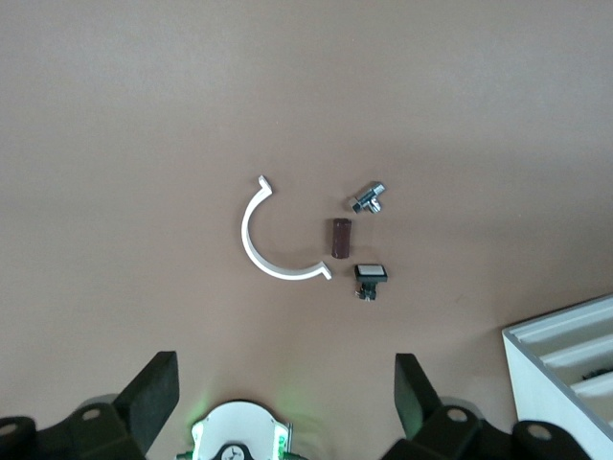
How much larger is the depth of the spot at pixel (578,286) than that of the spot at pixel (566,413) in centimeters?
13.2
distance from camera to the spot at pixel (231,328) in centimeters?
66.4
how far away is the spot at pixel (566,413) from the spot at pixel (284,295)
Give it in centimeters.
46.3
